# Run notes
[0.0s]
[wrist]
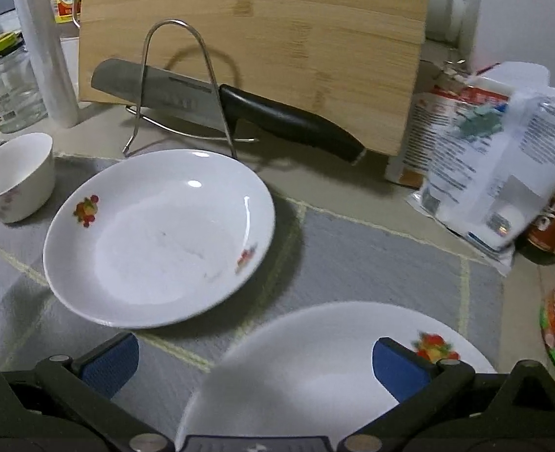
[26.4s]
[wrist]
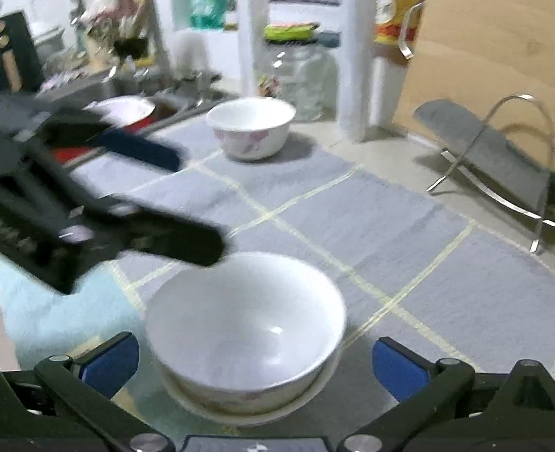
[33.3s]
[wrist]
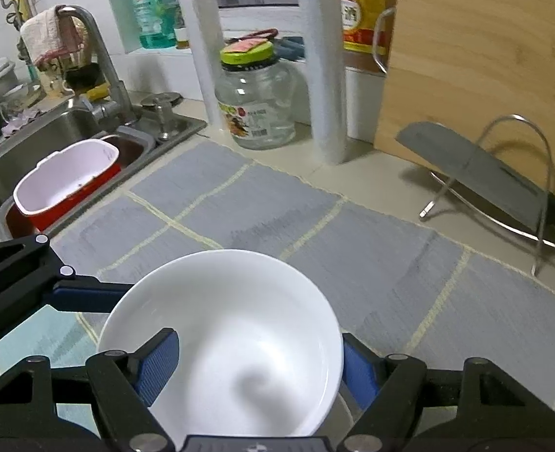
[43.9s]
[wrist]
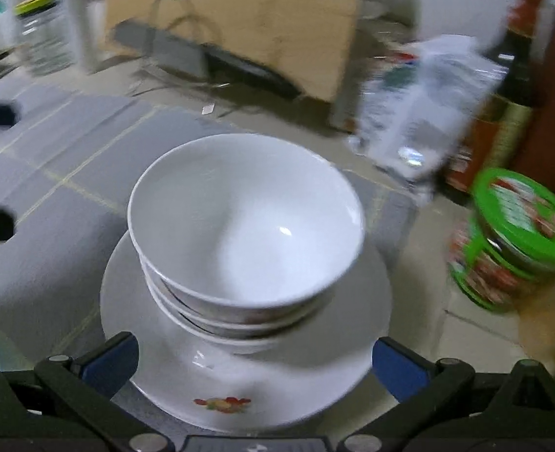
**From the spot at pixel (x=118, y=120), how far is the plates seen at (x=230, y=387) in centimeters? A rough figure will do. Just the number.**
35

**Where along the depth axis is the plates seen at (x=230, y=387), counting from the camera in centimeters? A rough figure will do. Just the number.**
19

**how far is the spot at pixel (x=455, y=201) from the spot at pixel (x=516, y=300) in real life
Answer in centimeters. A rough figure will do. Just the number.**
13

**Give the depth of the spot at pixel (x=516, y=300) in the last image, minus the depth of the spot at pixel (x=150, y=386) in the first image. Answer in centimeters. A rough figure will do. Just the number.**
4

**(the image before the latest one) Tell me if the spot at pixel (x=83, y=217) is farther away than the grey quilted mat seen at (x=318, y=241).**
yep

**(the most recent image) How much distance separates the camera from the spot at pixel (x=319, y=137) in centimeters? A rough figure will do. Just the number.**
40

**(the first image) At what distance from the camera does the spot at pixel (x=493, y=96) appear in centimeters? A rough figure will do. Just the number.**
24

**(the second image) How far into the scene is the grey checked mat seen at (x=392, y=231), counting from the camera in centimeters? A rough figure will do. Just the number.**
34

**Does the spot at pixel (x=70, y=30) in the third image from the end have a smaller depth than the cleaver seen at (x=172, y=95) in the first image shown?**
nope

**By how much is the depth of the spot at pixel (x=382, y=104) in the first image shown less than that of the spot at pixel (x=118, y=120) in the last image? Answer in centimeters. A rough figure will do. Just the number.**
14

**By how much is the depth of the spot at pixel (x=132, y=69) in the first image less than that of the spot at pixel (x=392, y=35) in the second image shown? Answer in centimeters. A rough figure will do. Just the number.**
14

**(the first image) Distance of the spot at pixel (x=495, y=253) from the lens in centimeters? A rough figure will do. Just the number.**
26

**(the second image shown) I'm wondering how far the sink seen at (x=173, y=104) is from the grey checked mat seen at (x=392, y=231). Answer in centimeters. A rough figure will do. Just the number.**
51

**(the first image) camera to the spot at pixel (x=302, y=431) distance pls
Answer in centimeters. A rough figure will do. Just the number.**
18

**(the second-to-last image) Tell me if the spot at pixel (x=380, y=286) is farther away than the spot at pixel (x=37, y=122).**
nope

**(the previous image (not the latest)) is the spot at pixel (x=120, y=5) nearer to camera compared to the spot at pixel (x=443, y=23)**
nope

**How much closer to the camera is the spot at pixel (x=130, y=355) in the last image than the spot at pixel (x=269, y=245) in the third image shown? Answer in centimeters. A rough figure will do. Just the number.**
26

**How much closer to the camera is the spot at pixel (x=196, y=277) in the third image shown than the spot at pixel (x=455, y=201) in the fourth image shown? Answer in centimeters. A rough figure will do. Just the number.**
18

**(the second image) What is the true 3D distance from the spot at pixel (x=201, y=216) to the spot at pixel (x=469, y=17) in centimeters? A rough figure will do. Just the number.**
37

